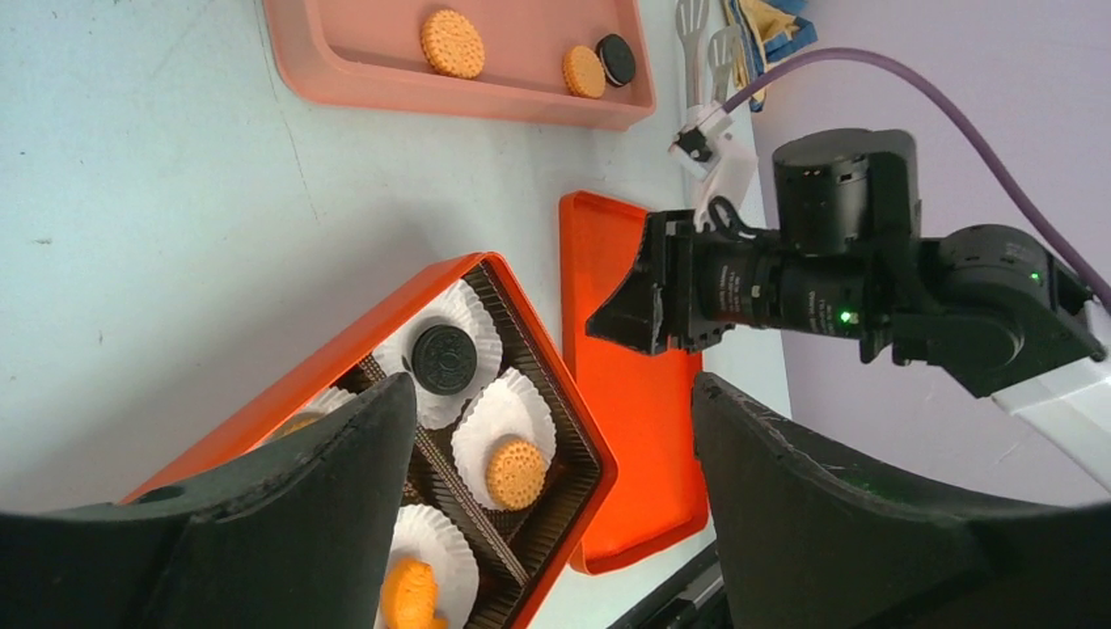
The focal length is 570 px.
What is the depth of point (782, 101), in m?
0.836
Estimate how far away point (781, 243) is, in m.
0.338
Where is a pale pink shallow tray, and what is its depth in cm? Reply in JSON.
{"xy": [353, 64], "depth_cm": 31.9}
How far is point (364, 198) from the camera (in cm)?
35.7
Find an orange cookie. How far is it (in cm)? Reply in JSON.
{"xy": [452, 49], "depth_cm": 38.2}
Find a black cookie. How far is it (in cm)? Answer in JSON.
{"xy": [446, 357], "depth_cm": 37.4}
